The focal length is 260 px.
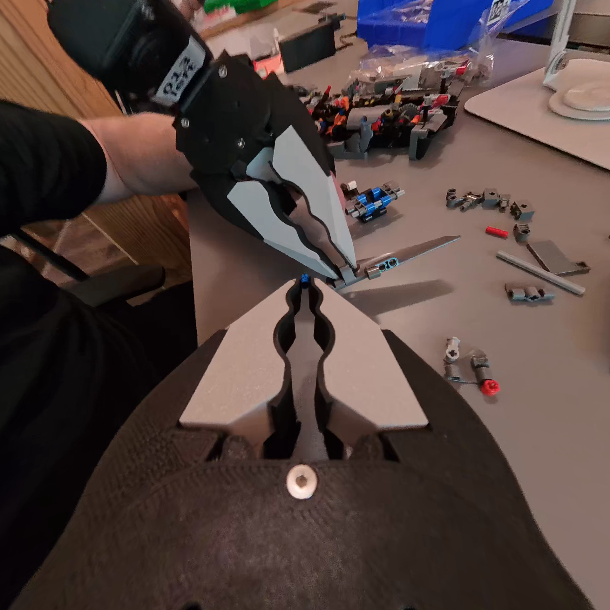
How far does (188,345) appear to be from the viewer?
360 mm

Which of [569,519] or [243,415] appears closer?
[243,415]

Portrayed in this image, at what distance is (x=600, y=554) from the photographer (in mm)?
109

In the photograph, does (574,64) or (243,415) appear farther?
(574,64)

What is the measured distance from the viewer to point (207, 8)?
1768mm

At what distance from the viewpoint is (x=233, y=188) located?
182mm

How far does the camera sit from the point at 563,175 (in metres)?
0.232

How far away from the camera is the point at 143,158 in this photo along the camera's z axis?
0.994 feet

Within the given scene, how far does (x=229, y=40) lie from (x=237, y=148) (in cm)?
138.2

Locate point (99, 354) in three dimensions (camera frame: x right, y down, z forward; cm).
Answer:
(-21.5, 5.2, 26.9)

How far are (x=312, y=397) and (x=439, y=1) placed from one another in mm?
583

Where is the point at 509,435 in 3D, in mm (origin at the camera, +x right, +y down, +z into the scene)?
(110, 70, 138)

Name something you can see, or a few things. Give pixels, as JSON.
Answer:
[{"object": "blue pin", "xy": [304, 281]}]

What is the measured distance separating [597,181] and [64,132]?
20.62 inches

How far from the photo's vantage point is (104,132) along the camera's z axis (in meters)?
0.311

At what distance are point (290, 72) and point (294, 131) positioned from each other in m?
0.623

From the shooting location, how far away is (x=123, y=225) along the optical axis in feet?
2.110

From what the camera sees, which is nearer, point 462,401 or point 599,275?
point 462,401
